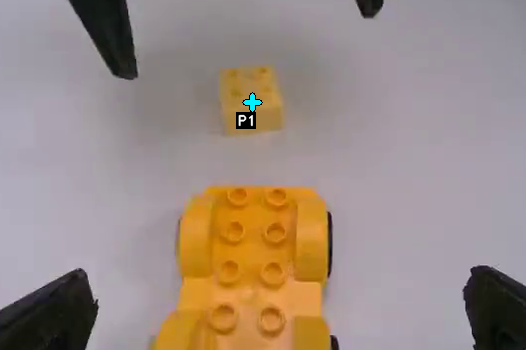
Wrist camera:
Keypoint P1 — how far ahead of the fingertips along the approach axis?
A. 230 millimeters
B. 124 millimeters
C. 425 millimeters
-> B
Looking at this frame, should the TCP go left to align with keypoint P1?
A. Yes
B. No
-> A
